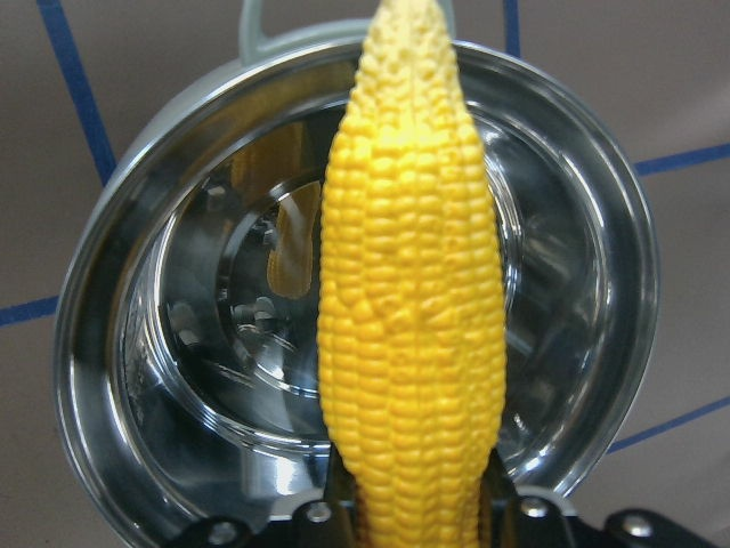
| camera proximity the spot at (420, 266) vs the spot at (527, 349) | the spot at (420, 266) |
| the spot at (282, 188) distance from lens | 25 centimeters |
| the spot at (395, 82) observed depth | 12 centimeters |
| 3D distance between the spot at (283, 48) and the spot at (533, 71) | 8 centimeters |
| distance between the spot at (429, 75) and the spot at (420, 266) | 4 centimeters |
